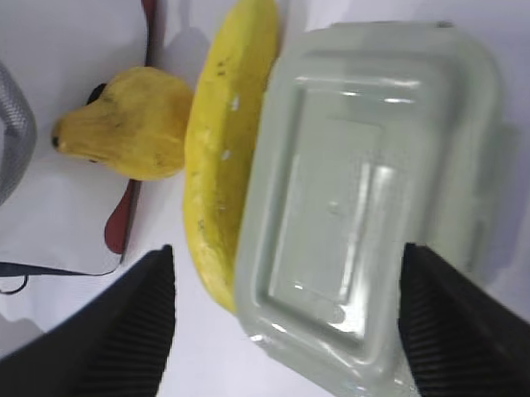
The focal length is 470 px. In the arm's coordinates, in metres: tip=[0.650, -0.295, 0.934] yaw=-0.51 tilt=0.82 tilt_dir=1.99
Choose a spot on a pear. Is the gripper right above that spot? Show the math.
Pear: pixel (128, 124)
Where the gripper would land: (389, 253)
Error right in the picture ≈ -0.173 m
Error up in the picture ≈ 0.063 m
Picture right, in the arm's axes = (cos(yaw), sin(yaw)) = (cos(-0.51), sin(-0.51)) = (0.873, -0.488)
Picture up, in the arm's axes = (-sin(yaw), cos(yaw)) = (0.488, 0.873)
Move = error right · picture right + error up · picture up = -0.173 · (0.873, -0.488) + 0.063 · (0.488, 0.873) = (-0.120, 0.139) m
New position = tip + move = (0.650, -0.295) + (-0.120, 0.139) = (0.530, -0.156) m
Distance to move = √((-0.120)² + 0.139²) = 0.184 m
Lined up (within 0.02 m)? 0.184 ≥ 0.02, so no
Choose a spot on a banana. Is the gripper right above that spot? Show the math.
Banana: pixel (225, 138)
Where the gripper would land: (389, 253)
Error right in the picture ≈ -0.117 m
Error up in the picture ≈ 0.053 m
Picture right, in the arm's axes = (cos(yaw), sin(yaw)) = (cos(-0.51), sin(-0.51)) = (0.873, -0.488)
Picture up, in the arm's axes = (-sin(yaw), cos(yaw)) = (0.488, 0.873)
Move = error right · picture right + error up · picture up = -0.117 · (0.873, -0.488) + 0.053 · (0.488, 0.873) = (-0.076, 0.103) m
New position = tip + move = (0.650, -0.295) + (-0.076, 0.103) = (0.574, -0.192) m
Distance to move = √((-0.076)² + 0.103²) = 0.128 m
Lined up (within 0.02 m)? 0.128 ≥ 0.02, so no
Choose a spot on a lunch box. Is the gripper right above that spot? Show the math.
Lunch box: pixel (365, 204)
Where the gripper would land: (389, 253)
Error right in the picture ≈ -0.009 m
Error up in the picture ≈ 0.018 m
Picture right, in the arm's axes = (cos(yaw), sin(yaw)) = (cos(-0.51), sin(-0.51)) = (0.873, -0.488)
Picture up, in the arm's axes = (-sin(yaw), cos(yaw)) = (0.488, 0.873)
Move = error right · picture right + error up · picture up = -0.009 · (0.873, -0.488) + 0.018 · (0.488, 0.873) = (0.001, 0.020) m
New position = tip + move = (0.650, -0.295) + (0.001, 0.020) = (0.651, -0.275) m
Distance to move = √(0.001² + 0.020²) = 0.02002 m
Lined up (within 0.02 m)? 0.02002 ≥ 0.02, so no
